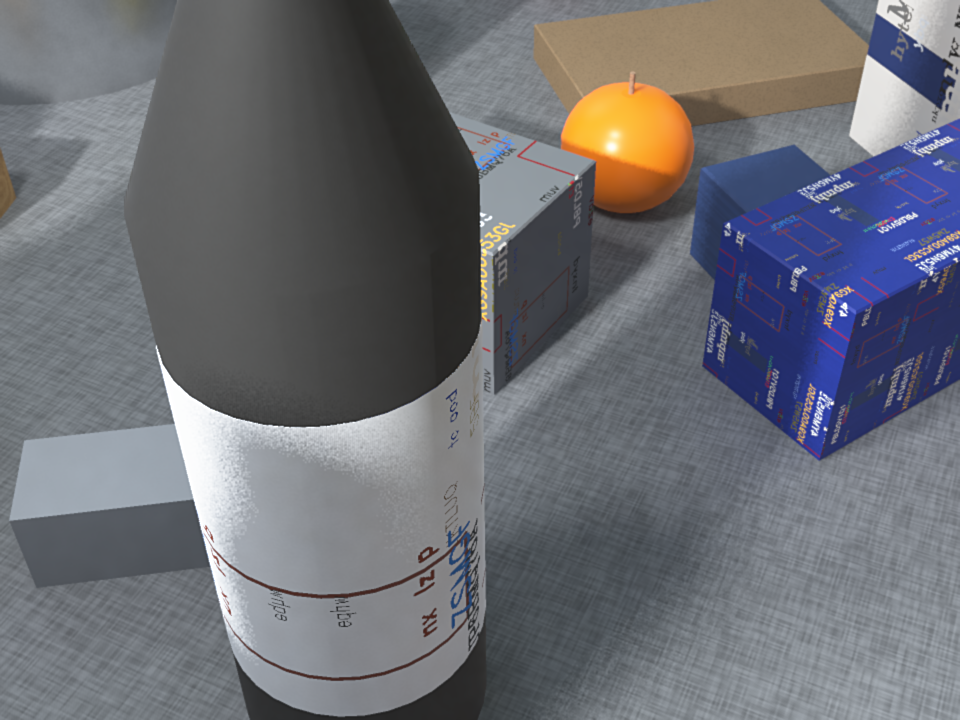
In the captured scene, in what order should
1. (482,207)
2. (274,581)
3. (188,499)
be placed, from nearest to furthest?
(274,581), (188,499), (482,207)

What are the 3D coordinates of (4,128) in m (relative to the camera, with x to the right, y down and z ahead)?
(-0.252, -0.123, 0.641)

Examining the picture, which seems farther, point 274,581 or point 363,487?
point 274,581

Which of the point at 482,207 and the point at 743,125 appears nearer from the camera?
the point at 482,207

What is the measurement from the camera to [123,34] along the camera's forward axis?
0.65 meters

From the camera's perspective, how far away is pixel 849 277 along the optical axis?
41.9cm

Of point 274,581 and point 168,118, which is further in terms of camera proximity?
point 274,581

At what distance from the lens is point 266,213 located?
0.744 ft

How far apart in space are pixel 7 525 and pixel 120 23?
0.32 meters

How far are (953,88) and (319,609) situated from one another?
397 millimetres

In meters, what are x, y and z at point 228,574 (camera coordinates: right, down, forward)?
(-0.064, 0.054, 0.305)

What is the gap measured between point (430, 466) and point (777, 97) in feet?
1.40

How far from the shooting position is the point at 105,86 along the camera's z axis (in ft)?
2.18

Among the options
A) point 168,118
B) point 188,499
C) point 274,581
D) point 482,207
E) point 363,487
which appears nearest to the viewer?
point 168,118

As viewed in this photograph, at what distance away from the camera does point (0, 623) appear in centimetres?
40.1

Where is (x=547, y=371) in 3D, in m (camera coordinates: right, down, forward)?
(0.027, 0.005, 0.492)

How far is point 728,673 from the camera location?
0.38 meters

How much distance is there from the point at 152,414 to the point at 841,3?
502 mm

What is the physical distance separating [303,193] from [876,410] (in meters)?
0.30

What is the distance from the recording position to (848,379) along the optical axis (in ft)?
1.41

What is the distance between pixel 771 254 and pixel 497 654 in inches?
6.68

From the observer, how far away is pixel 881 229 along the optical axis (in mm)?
440

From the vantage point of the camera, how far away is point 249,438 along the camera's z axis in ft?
0.85
